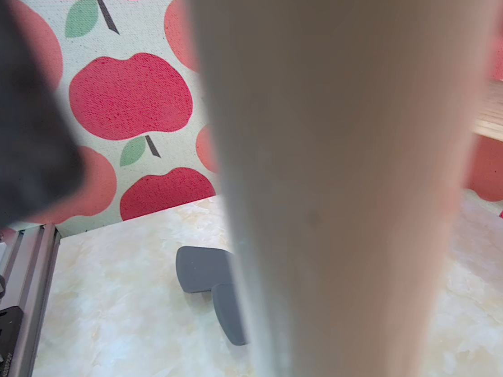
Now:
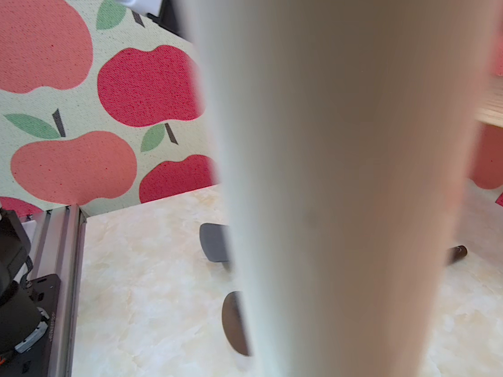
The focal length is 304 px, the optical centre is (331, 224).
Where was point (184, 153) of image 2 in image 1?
[168, 166]
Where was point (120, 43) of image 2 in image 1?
[92, 51]
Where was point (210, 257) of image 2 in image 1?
[184, 287]
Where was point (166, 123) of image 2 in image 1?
[147, 135]
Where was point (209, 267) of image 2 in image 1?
[186, 295]
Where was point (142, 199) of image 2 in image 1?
[123, 216]
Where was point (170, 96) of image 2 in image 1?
[150, 107]
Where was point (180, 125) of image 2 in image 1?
[163, 137]
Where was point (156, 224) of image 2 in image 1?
[134, 245]
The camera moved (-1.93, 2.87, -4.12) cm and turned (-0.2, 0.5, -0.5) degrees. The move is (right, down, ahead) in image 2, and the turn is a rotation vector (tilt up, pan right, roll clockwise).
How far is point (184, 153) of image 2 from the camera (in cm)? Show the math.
In image 1: (168, 166)
Lens distortion: small, but non-square pixels can throw off triangulation
Depth ≈ 65.7 cm
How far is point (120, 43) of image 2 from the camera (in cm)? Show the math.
In image 1: (92, 51)
Lens distortion: small, but non-square pixels can throw off triangulation
Depth ≈ 52.2 cm
